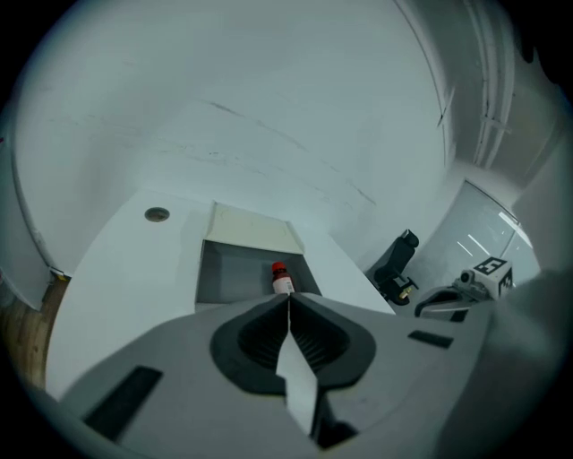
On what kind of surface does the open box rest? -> It rests on a plain white tabletop beside a pale wall.
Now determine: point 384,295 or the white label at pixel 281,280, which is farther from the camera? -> point 384,295
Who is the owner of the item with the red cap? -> The photo cannot show that.
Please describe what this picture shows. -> A wide-angle view past a gripper's jaws shows a small red-capped bottle in an open box on a white table, with a dark device and another gripper-like device bearing a black-and-white marker to the right.
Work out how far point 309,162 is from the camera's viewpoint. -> 18.0 inches
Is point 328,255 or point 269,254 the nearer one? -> point 269,254
